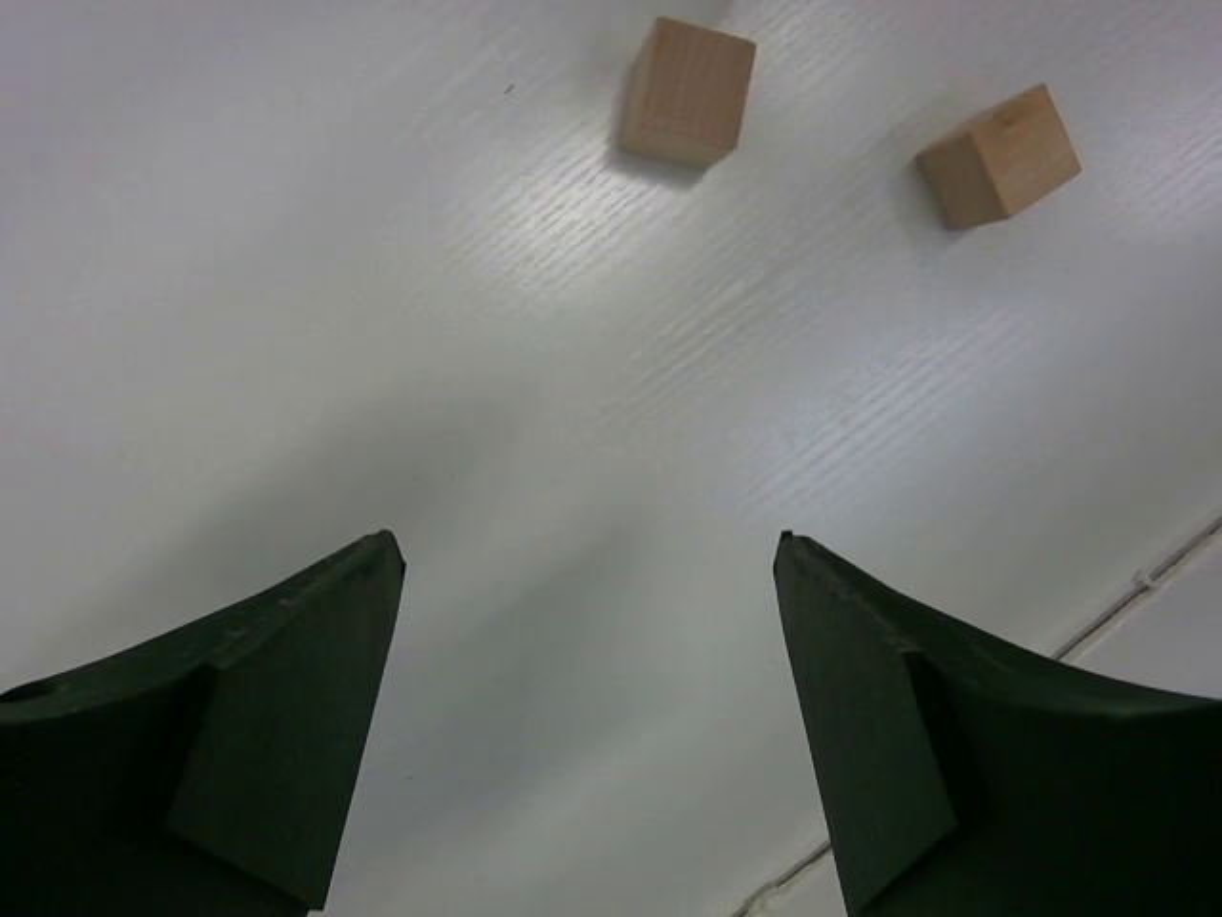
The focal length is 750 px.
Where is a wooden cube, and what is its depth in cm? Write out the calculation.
Location: (1012, 153)
Opposite edges: (978, 117), (1024, 210)
Size in pixels = √((1024 − 978)² + (210 − 117)²) = 104 px
Real size ≈ 3.1 cm
Depth = focal length × real size / size in pixels = 750 × 3.1 / 104 = 22.4 cm
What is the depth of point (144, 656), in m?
0.087
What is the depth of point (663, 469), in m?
0.251
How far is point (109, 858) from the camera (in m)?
0.067
